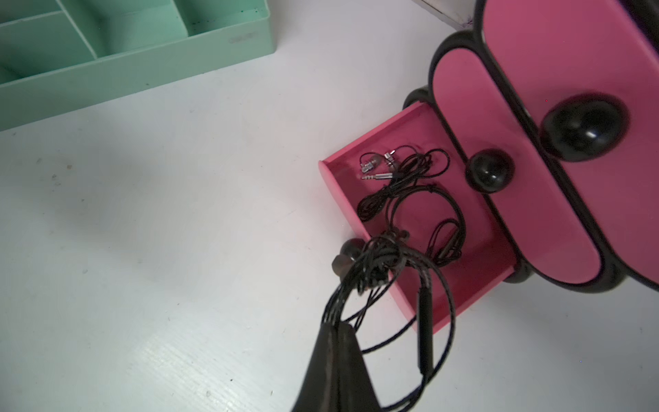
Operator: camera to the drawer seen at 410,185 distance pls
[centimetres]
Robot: 24.2 centimetres.
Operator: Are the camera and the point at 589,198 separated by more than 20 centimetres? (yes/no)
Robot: No
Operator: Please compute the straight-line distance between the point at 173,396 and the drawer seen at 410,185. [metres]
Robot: roughly 0.282 metres
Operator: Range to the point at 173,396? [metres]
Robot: That's 0.199 metres.
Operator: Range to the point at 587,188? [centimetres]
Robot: It's 13.0 centimetres away.
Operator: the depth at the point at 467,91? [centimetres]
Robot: Close to 17.1 centimetres.
